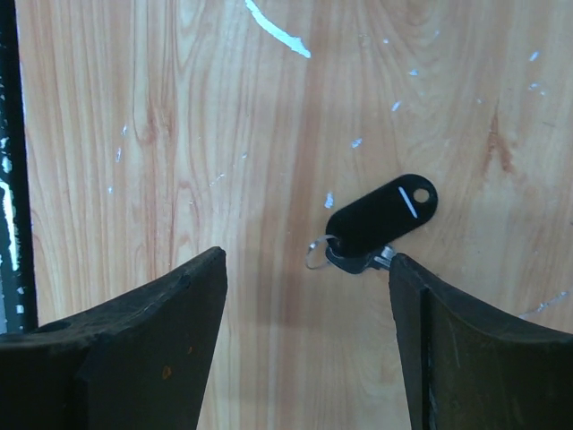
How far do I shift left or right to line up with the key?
Approximately 3.1 cm right.
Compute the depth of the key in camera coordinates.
The depth is 15.9 cm.
